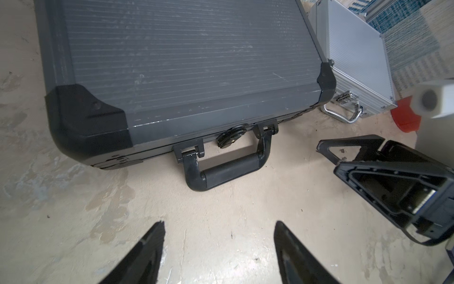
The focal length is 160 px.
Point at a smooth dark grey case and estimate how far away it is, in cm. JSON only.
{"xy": [159, 73], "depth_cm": 14.8}
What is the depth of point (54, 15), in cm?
12.9
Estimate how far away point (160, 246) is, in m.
0.073
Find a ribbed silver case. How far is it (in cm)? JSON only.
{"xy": [352, 43], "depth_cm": 35.2}
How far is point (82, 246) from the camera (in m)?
0.167
